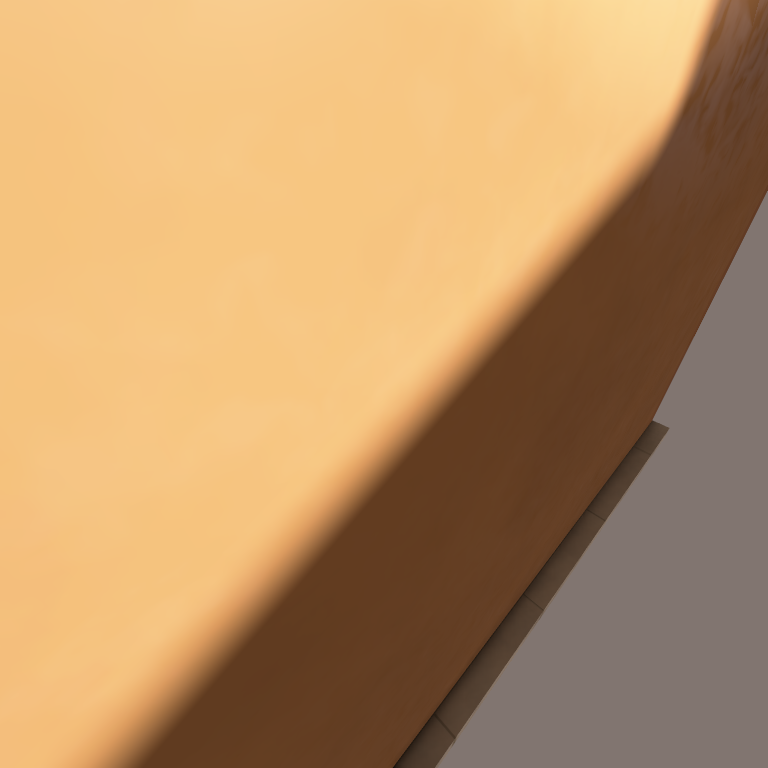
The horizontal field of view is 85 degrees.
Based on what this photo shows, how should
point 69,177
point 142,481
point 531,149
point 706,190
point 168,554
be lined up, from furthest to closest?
point 706,190 → point 531,149 → point 168,554 → point 142,481 → point 69,177

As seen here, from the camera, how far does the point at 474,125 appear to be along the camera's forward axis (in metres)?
0.169

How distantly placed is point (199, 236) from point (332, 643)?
0.290 meters

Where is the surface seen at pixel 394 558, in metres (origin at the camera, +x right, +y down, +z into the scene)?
(0.008, 0.130, 0.307)

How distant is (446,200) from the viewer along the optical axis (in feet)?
0.579

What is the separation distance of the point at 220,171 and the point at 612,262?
1.176ft

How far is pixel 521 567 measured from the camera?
0.742 m

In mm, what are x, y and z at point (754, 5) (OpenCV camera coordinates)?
(302, -309, 337)

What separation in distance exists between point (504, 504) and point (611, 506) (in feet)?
2.542

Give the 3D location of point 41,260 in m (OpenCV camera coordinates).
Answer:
(-0.076, -0.027, 0.091)

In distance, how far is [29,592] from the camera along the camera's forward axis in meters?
0.122

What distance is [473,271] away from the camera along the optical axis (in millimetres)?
215

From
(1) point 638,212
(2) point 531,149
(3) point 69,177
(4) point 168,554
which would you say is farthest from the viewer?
(1) point 638,212

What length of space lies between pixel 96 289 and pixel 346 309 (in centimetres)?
8.3

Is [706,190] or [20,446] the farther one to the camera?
[706,190]

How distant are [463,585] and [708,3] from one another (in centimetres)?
55.4

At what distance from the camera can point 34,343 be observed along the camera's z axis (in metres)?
0.097

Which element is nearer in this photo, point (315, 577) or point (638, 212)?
point (315, 577)

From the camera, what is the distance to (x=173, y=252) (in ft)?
0.359

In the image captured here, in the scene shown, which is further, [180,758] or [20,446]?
[180,758]

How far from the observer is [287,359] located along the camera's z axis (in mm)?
153

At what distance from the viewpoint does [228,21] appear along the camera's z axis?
0.096m

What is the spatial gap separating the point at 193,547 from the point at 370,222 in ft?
0.463
